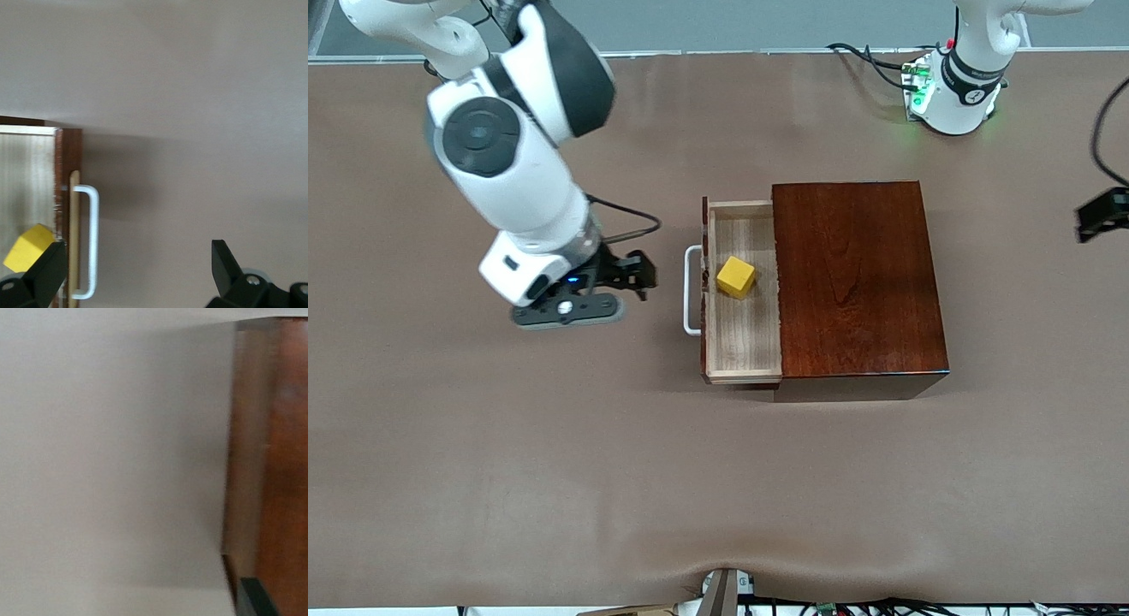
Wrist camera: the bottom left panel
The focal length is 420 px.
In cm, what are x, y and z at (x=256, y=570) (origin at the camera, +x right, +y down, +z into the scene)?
(10.1, 10.7, 42.7)

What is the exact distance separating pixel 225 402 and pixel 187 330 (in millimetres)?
112

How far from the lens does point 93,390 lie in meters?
0.588

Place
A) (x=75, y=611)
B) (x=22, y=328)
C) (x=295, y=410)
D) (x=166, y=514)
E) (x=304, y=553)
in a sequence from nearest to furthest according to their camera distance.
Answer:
(x=295, y=410) → (x=304, y=553) → (x=22, y=328) → (x=166, y=514) → (x=75, y=611)

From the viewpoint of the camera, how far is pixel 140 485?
24.70 inches

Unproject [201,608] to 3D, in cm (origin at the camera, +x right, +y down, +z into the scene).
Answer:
(7.5, 23.3, 68.6)

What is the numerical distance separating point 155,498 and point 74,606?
23.0 centimetres

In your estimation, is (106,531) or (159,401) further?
(106,531)

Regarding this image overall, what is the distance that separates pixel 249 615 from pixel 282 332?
0.284 meters

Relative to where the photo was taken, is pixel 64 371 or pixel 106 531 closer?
pixel 64 371

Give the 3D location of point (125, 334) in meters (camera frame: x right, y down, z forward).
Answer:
(-0.039, -0.173, 0.565)

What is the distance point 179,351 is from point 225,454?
0.522 ft

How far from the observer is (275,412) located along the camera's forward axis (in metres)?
0.380

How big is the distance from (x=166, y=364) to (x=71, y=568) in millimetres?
349

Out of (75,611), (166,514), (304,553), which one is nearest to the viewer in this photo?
(304,553)

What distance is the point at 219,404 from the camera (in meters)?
0.589

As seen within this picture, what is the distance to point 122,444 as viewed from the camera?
61.0 centimetres

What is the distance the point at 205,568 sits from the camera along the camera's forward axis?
0.664 metres

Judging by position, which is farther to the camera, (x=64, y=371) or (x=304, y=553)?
(x=64, y=371)

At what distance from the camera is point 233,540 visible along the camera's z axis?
556 millimetres

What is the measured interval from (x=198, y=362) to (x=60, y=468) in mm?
250

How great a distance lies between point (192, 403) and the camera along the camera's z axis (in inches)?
23.21

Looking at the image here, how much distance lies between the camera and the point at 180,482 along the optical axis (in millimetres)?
624
